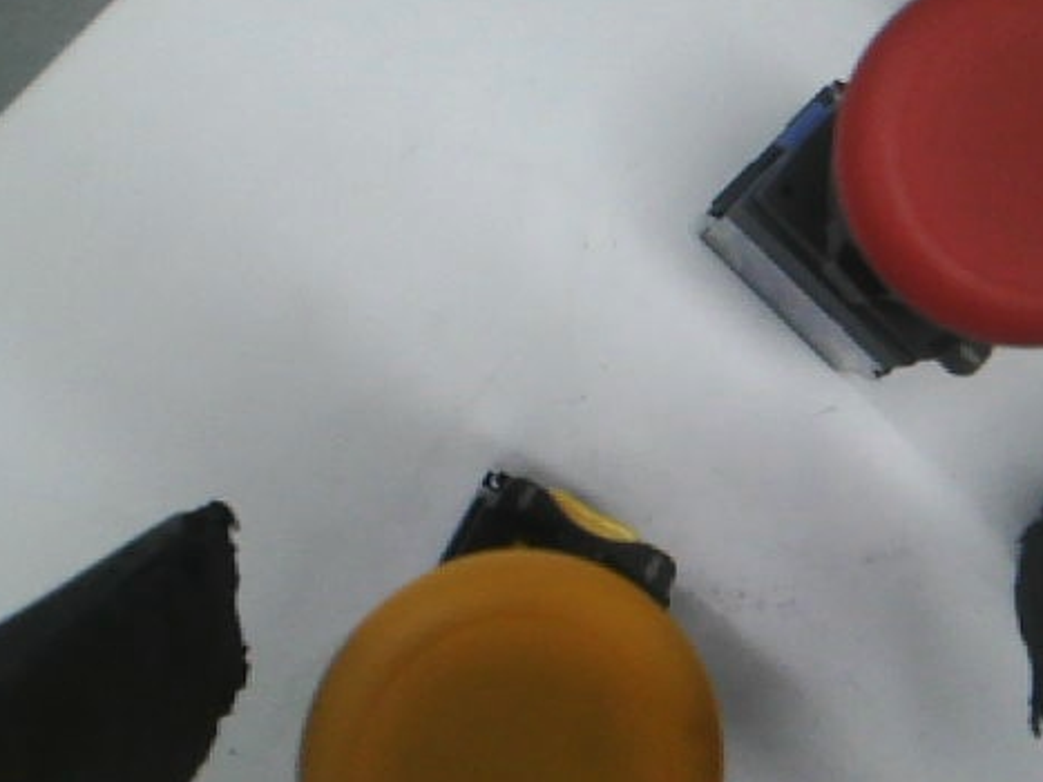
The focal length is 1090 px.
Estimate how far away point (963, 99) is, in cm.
10.8
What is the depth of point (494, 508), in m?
0.154
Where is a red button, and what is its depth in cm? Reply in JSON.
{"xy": [1024, 155], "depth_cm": 10.8}
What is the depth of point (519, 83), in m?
0.178
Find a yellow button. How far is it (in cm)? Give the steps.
Pixel: (512, 747)
Edges: (307, 731), (720, 731)
Size in pixels = 720 - 307 = 413 px
Real size ~ 3.7 cm
Distance = focal length * real size / size in pixels = 1090 * 3.7 / 413 = 9.8 cm
